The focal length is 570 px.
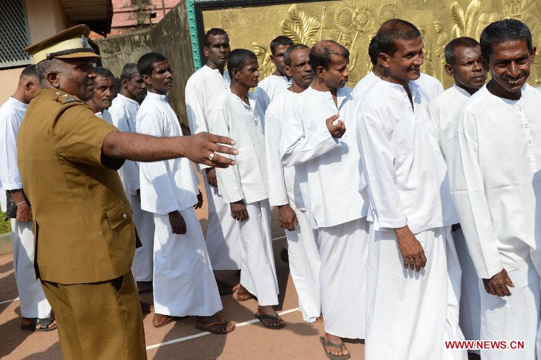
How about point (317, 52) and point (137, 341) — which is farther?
point (317, 52)

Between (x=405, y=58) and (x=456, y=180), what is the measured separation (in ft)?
2.50

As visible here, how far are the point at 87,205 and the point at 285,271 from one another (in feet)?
11.1

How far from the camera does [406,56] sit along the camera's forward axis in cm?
323

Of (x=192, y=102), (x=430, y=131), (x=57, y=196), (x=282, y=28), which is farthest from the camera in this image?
(x=282, y=28)

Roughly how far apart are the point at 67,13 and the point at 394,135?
10.1 meters

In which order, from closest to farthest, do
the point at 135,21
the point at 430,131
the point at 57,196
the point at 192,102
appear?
the point at 57,196 → the point at 430,131 → the point at 192,102 → the point at 135,21

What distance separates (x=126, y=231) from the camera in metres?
2.80

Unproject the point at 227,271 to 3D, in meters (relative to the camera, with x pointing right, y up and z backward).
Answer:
(-0.45, -0.97, -5.96)

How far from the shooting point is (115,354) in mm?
2746

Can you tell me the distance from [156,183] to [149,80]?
3.03 ft

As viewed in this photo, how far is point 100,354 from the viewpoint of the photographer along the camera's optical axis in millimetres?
2762

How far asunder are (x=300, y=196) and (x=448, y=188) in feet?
4.60

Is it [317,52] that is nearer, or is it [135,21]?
[317,52]

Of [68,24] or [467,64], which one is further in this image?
[68,24]

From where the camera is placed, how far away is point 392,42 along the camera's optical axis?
10.6 feet

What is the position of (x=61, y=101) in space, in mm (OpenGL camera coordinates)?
(-948, 357, -2566)

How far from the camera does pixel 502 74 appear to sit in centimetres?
289

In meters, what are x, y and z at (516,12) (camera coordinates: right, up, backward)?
(4.55, 3.09, -10.46)

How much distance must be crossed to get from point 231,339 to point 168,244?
2.90 feet

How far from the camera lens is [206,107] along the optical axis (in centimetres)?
552

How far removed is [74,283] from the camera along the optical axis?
8.80 ft

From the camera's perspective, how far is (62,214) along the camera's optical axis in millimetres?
2652
